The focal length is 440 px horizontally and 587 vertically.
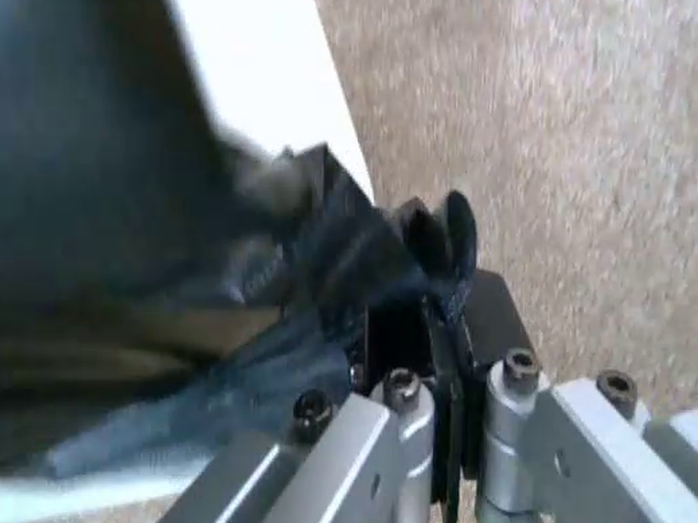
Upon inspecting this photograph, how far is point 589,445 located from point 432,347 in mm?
39

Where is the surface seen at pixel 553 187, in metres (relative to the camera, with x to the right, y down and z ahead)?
(0.122, -0.033, 0.251)

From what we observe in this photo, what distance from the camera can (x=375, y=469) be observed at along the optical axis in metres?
0.074

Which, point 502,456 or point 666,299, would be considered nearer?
point 502,456

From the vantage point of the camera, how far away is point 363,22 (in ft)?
1.068

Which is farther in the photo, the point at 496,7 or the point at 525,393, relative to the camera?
the point at 496,7

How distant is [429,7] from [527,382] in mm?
273

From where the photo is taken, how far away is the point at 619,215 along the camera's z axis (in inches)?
9.25

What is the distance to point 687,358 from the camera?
207 mm

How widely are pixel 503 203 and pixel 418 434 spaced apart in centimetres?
19.9

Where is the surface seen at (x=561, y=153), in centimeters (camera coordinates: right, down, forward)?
(12.8, -4.9, 25.5)

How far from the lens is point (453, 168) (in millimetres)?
275

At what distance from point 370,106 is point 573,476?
259 millimetres

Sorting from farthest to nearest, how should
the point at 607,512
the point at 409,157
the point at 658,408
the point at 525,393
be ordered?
the point at 409,157 → the point at 658,408 → the point at 525,393 → the point at 607,512

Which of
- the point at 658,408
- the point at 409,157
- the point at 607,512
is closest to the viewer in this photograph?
the point at 607,512

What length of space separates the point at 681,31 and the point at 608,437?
269mm

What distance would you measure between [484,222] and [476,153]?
1.40 inches

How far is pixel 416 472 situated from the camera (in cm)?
8.7

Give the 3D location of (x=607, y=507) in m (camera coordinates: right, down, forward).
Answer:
(0.039, 0.028, 0.063)

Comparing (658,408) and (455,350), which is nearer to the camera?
(455,350)

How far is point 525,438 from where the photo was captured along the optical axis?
0.281 ft

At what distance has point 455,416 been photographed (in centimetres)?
9.3

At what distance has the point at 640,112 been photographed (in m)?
0.244
